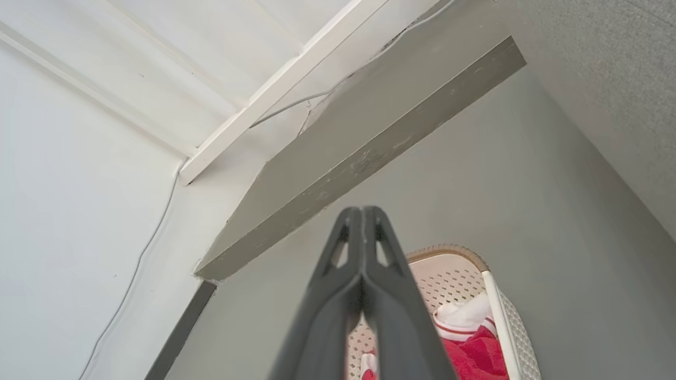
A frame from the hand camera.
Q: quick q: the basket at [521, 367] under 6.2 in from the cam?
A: no
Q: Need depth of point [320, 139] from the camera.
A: 95.2 cm, roughly.
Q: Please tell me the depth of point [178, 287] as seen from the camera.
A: 102.4 cm.
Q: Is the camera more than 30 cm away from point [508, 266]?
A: yes
